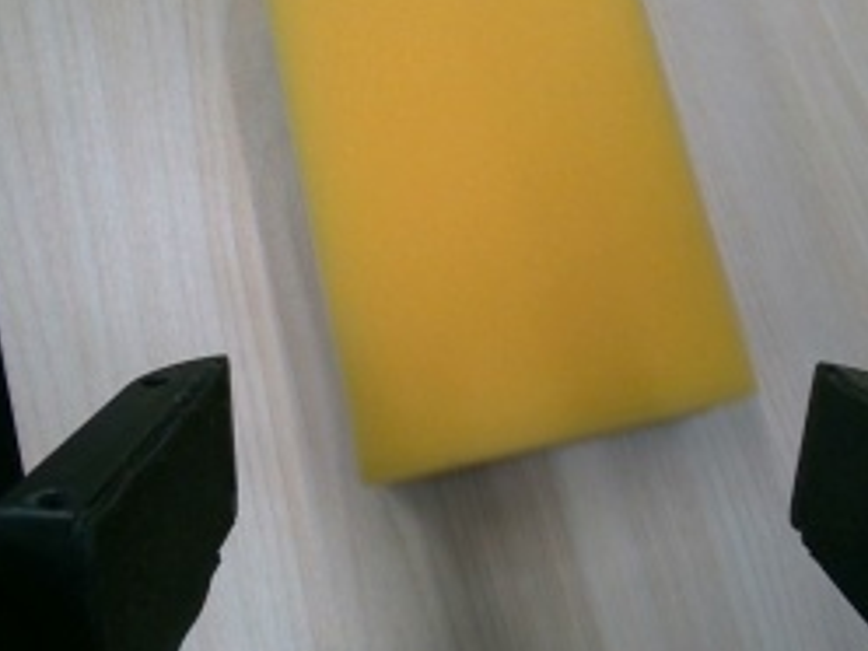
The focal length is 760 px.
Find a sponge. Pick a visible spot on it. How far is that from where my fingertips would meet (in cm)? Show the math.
Where the fingertips would meet: pixel (499, 401), depth ≈ 11.2 cm
Sponge: pixel (495, 187), depth ≈ 13.2 cm
Ahead = object depth - fingertip depth = 13.2 - 11.2 = 2.0 cm
Right of the fingertips ≈ 0.1 cm
Down from the fingertips ≈ -3.6 cm
Total distance = √(ahead² + right² + down²) = √(2.0² + 0.1² + (-3.6)²) = 4.1 cm
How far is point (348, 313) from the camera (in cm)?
13.3
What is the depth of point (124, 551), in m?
0.07
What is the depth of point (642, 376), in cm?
12.8
